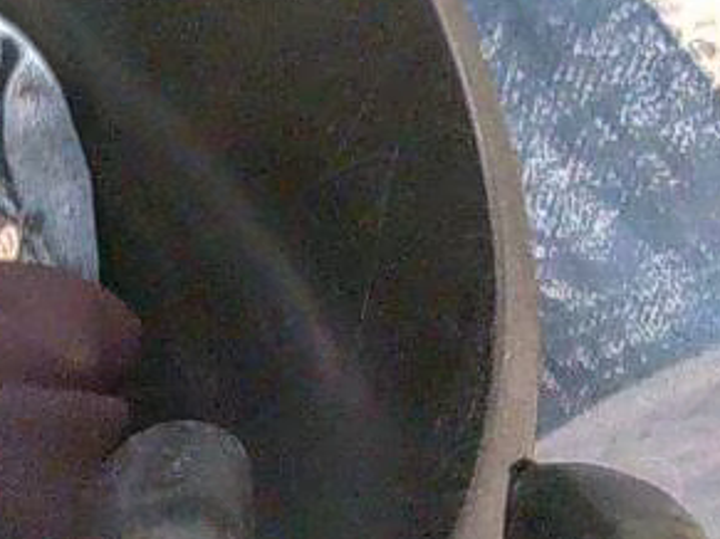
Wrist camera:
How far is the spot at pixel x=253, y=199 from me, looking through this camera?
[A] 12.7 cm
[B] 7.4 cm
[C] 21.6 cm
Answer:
C
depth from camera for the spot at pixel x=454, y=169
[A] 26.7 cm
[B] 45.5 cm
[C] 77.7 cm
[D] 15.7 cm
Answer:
D
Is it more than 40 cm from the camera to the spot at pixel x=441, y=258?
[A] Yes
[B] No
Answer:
B
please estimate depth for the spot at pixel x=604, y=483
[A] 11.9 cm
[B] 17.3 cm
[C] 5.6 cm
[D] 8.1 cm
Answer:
D
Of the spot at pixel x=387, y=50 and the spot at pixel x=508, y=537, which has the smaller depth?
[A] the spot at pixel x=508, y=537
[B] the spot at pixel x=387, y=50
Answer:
A
